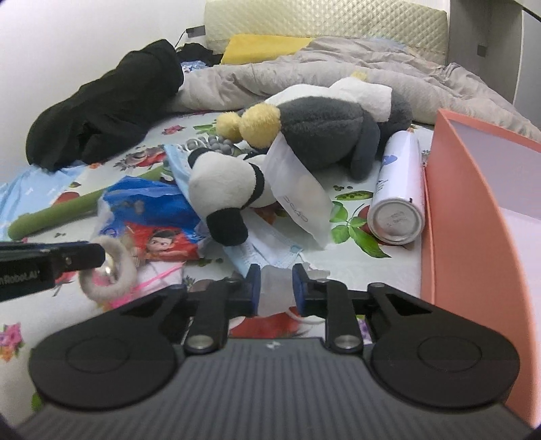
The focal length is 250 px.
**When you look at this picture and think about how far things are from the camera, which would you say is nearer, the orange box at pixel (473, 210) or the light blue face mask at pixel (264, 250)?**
orange box

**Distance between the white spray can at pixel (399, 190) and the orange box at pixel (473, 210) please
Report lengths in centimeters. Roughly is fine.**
10

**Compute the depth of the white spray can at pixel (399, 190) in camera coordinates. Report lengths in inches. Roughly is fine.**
9

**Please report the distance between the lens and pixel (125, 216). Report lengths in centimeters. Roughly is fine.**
25

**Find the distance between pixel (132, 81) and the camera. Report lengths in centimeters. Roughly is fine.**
45

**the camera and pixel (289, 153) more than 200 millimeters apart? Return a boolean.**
True

